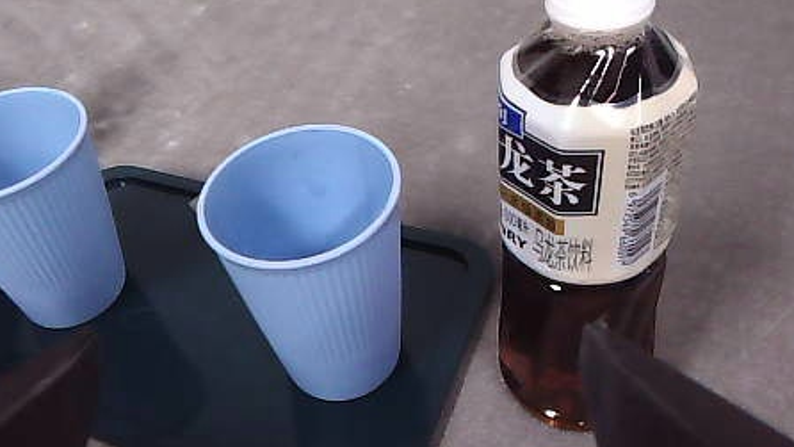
(1) If the tray at <203, 414> were dragged vertically to the bottom of the photo, would the bottom-right quarter contain it? Format: JSON
Solution: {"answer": "no"}
(2) Suppose a sheet of paper hides the photo's left half. Would most of the tray at <203, 414> be hidden? Format: JSON
Solution: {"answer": "yes"}
(3) Starting at the middle of the photo, does the path to the oolong bottle at <593, 184> head away from or towards the right border? Format: JSON
Solution: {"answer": "towards"}
(4) Is the oolong bottle at <593, 184>'s pixel x-coordinate greater than half the image width? Format: JSON
Solution: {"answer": "yes"}
